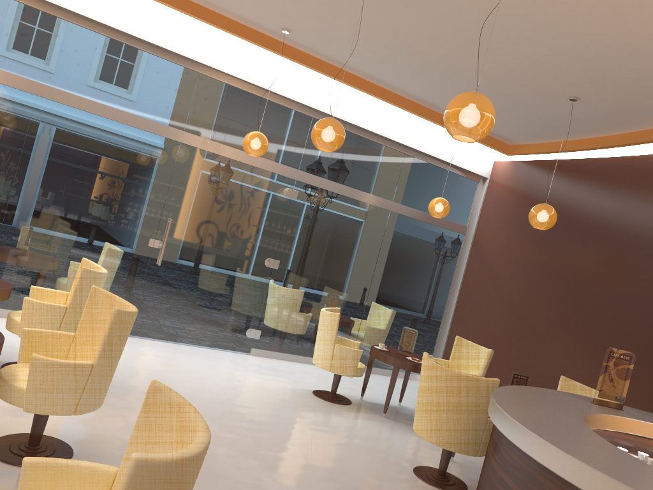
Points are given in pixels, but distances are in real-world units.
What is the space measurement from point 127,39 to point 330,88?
8.77 feet

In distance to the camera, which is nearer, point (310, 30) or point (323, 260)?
point (310, 30)

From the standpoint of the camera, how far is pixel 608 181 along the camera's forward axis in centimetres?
734

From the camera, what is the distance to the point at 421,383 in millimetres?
4864

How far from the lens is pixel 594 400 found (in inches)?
156

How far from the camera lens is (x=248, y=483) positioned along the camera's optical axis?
12.5ft

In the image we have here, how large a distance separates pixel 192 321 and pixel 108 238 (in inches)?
59.1

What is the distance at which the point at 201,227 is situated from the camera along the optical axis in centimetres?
728

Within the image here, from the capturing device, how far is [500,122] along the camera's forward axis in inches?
310

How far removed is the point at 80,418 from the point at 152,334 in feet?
9.87

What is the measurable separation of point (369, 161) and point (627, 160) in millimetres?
3392

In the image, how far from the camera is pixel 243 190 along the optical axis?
24.6 feet

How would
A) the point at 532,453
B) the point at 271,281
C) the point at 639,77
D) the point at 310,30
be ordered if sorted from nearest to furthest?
the point at 532,453, the point at 639,77, the point at 310,30, the point at 271,281

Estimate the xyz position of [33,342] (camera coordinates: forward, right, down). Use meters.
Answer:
(3.67, -1.90, 0.63)

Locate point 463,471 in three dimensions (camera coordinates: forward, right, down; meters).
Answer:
(5.27, 1.28, 2.11)

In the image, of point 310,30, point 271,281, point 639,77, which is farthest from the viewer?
point 271,281

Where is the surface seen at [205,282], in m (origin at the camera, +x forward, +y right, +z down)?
(7.39, -1.58, 0.49)

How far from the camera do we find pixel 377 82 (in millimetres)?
7533

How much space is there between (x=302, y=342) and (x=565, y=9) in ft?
17.7

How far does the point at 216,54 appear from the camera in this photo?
703cm

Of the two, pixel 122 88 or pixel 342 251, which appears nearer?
pixel 122 88

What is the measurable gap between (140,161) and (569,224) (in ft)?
18.7

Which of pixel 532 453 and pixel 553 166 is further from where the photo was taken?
pixel 553 166
